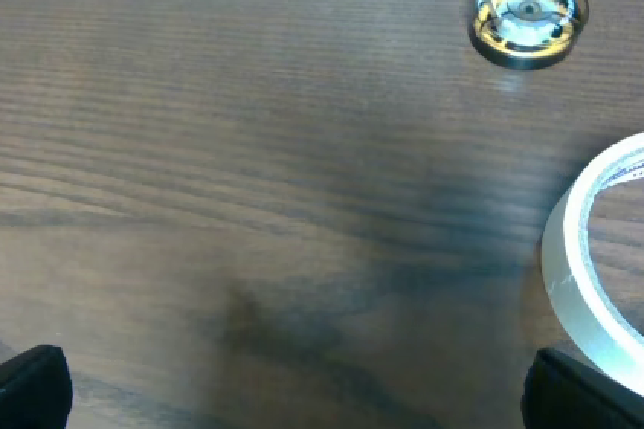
If a tool sits on the left side of the black-and-yellow correction tape dispenser in the camera's view and pushes it sideways, will the black-and-yellow correction tape dispenser move away from the gripper?
Answer:
yes
If this photo were cropped to just its right half, would most of the black-and-yellow correction tape dispenser survive the crop?
Answer:
yes
